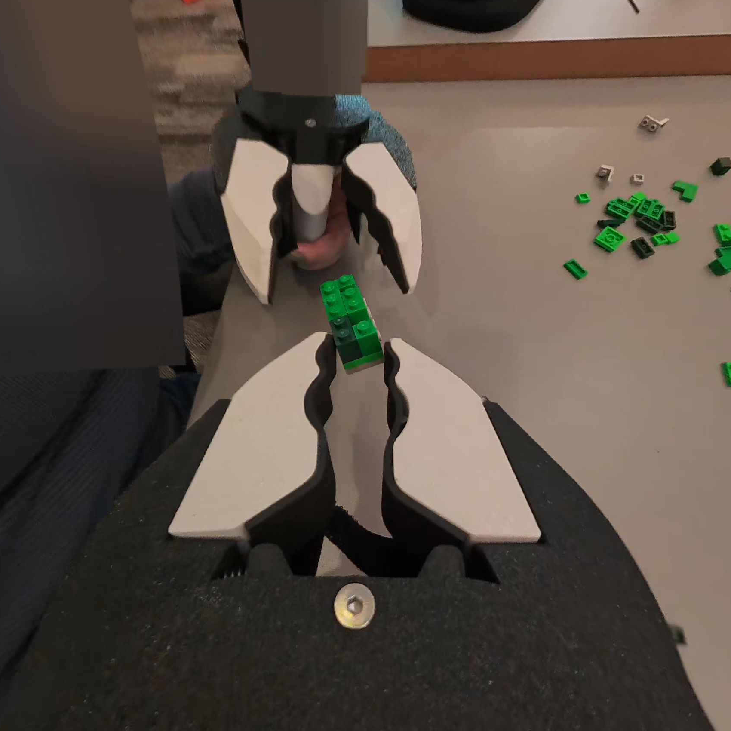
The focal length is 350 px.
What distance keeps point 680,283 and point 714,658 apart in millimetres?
228

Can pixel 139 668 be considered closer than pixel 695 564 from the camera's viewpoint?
Yes

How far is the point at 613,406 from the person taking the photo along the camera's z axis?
22.8cm

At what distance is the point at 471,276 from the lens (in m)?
0.27

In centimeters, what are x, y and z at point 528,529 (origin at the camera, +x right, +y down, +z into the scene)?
(3.0, 3.0, 6.4)

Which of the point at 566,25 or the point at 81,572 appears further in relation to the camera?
the point at 566,25

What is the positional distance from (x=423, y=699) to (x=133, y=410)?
258mm

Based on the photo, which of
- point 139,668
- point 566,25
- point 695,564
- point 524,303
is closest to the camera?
point 139,668

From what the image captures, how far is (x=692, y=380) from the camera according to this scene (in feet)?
0.76

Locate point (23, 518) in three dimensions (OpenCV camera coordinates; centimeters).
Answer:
(-17.0, 7.6, 16.8)

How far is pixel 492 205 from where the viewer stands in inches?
11.58

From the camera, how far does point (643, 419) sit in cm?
22.4

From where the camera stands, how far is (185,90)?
1.46 m

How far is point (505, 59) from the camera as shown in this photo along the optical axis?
0.33 metres

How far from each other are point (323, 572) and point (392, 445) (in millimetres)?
167

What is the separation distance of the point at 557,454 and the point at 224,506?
216 millimetres

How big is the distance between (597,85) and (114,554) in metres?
0.48

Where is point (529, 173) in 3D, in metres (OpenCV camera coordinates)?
(0.141, -0.166, 0.303)

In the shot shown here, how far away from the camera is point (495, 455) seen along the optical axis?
0.259 feet

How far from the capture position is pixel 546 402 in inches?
9.16

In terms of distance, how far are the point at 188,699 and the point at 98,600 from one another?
0.92 inches

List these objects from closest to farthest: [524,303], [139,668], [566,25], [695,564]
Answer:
[139,668] → [695,564] → [524,303] → [566,25]

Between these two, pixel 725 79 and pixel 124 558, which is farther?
pixel 725 79
